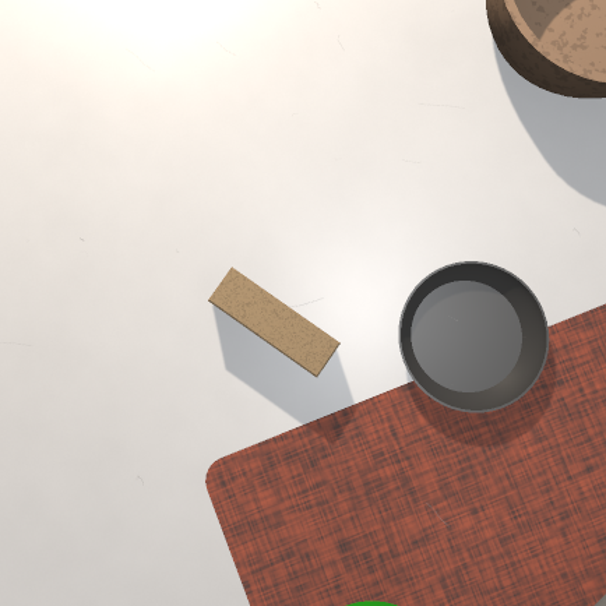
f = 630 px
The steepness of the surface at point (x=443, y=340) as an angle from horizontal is 0°.
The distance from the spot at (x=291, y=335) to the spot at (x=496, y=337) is 10 cm.
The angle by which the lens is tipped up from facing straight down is 5°.
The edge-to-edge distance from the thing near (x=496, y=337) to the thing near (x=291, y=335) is 3 cm.
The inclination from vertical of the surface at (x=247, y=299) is 90°.
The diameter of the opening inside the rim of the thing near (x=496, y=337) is 7 cm.
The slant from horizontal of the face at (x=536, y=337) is 56°.
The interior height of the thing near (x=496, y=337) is 1 cm.
